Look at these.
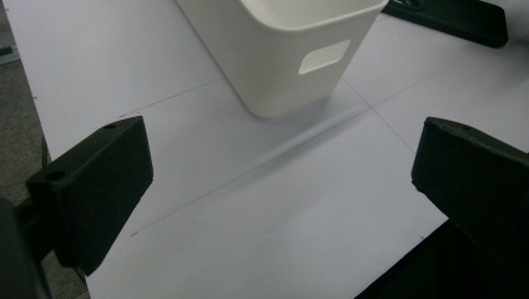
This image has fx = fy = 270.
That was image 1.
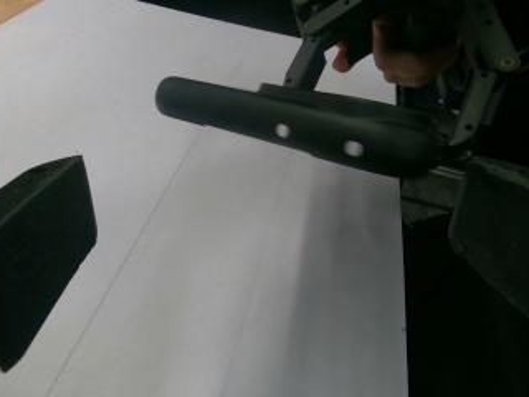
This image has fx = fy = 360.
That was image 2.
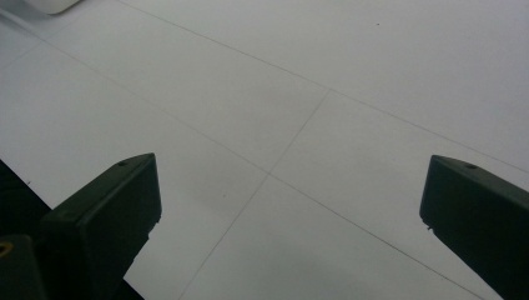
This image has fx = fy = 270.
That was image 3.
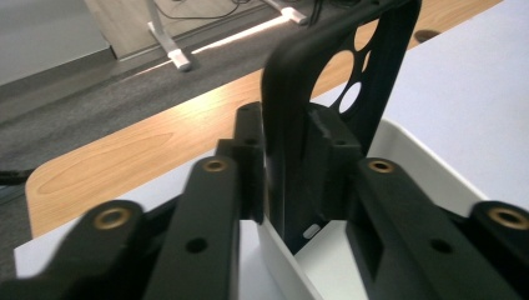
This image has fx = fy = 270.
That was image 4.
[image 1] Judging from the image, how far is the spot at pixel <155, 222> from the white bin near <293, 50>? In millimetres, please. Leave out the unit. 140
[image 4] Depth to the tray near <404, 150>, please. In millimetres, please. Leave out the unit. 154
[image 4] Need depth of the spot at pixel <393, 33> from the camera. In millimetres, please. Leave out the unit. 117
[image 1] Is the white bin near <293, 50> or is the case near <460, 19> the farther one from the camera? case
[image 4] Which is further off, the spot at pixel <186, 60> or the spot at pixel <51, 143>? spot at pixel <186, 60>
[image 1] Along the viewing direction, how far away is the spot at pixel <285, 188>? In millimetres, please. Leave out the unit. 199
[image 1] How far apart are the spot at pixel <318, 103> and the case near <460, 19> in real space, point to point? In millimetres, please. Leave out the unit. 239
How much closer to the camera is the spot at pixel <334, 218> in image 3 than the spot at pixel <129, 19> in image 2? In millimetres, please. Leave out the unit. 312
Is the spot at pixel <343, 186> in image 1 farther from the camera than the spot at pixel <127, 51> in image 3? No.
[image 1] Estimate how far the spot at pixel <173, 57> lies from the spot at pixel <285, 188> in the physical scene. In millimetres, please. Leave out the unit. 161
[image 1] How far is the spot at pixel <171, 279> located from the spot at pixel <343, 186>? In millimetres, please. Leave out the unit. 134
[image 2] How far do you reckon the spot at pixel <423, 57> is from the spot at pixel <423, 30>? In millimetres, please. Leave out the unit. 16
